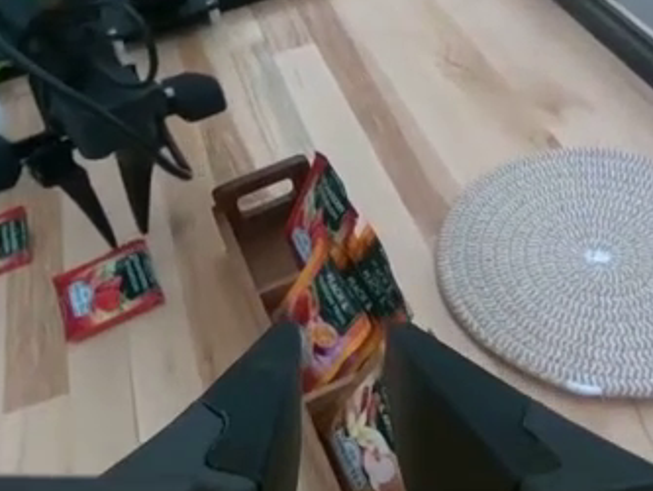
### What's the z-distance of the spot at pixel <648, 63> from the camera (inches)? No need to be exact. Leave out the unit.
21

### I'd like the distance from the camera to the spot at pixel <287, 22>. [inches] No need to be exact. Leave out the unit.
26

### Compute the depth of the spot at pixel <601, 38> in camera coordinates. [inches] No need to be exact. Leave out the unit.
22

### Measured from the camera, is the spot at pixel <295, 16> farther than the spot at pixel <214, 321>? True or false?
True

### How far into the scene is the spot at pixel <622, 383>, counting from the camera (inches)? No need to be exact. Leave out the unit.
14

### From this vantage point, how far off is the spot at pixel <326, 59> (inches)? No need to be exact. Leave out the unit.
24

